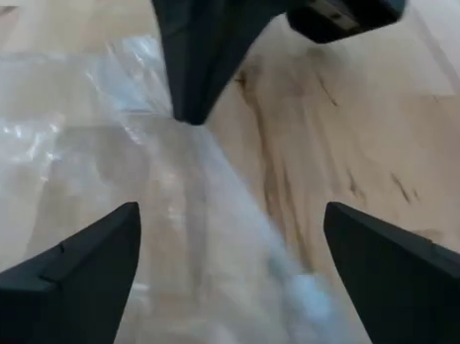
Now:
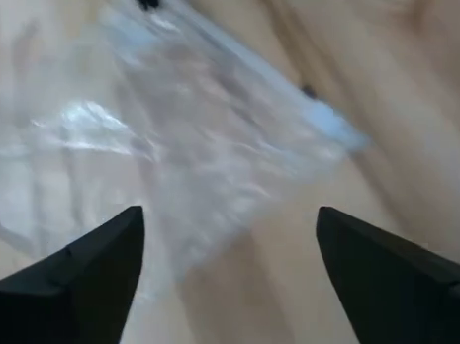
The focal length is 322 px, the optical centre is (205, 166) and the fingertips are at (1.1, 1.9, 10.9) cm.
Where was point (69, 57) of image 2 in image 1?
[24, 68]
